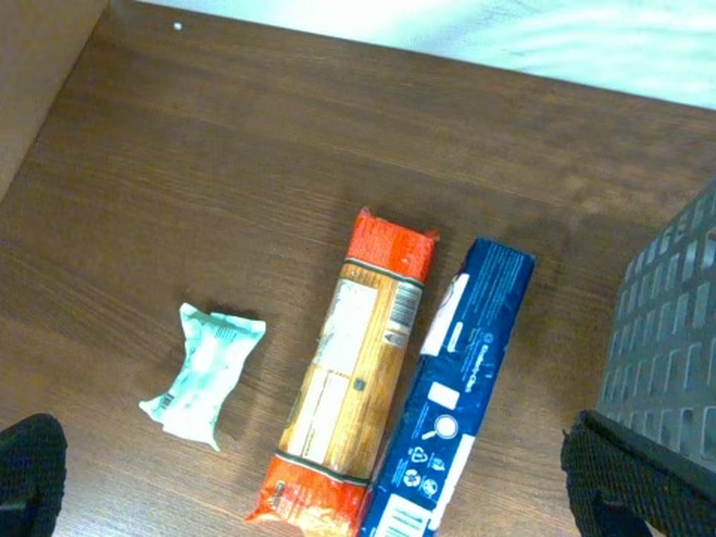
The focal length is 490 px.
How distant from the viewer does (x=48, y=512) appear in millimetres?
81

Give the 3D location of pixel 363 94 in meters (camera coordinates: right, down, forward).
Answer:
(0.005, -0.197, 0.549)

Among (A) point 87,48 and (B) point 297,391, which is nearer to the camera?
(B) point 297,391

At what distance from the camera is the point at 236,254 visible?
1.643 feet

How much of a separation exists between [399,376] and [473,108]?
301mm

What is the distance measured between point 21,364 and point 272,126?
0.37 m

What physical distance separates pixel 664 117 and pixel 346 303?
1.279 ft

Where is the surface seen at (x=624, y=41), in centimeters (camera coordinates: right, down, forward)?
(25.5, -21.8, 47.3)

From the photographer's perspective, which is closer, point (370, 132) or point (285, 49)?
point (370, 132)

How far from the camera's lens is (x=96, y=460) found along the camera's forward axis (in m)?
0.45

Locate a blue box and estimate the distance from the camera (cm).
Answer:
(454,396), 38.2 cm

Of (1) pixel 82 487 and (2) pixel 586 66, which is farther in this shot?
(2) pixel 586 66

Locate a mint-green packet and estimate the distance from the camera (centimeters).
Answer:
(206, 372), 43.3 centimeters

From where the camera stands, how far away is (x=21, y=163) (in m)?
0.55

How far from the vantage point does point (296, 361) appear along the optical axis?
0.47 m

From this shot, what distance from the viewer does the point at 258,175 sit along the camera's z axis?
0.53m

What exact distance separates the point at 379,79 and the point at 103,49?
35.2cm

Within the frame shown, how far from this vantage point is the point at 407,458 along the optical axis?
0.37 m

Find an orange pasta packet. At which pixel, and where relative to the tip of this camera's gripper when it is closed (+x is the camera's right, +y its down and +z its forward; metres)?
(355, 372), offset (0.003, 0.057, 0.332)

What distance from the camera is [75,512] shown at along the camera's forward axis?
0.43 m
